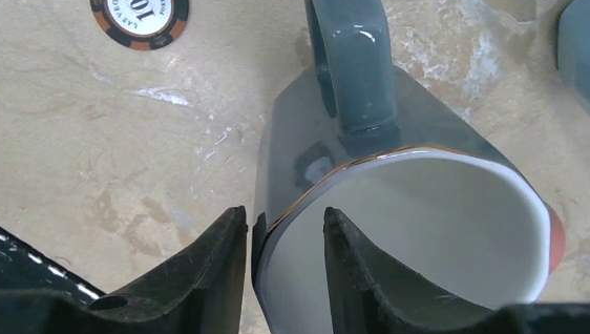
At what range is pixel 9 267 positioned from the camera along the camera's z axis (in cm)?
24.6

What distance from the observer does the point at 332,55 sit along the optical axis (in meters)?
0.107

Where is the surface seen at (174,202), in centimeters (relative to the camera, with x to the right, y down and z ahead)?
(-6.3, 1.8, 23.9)

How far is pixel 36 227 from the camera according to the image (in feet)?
0.784

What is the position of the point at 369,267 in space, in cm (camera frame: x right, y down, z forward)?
(1.5, 2.0, 9.1)

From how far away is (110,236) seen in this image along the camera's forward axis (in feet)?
0.807

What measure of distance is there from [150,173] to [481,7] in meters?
0.174

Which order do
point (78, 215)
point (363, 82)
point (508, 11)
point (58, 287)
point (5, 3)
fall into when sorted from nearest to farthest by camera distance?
point (363, 82) → point (5, 3) → point (508, 11) → point (78, 215) → point (58, 287)

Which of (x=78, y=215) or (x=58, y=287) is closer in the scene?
(x=78, y=215)

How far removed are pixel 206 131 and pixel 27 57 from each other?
8.3 cm

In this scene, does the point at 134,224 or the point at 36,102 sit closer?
the point at 36,102

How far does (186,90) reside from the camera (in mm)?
209

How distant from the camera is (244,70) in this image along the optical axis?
20.6 centimetres

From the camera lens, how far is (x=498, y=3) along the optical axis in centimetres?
20.1

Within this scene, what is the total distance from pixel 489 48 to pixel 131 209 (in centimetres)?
19.5

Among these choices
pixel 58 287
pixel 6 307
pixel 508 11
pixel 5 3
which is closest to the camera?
pixel 6 307

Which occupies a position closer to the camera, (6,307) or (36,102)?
(6,307)

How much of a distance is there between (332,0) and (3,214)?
8.46 inches

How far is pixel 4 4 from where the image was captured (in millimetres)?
183

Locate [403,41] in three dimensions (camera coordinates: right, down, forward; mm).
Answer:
(49, -57, 206)

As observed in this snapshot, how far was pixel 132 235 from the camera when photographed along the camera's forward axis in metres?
0.247

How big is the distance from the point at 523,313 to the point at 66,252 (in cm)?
26.1
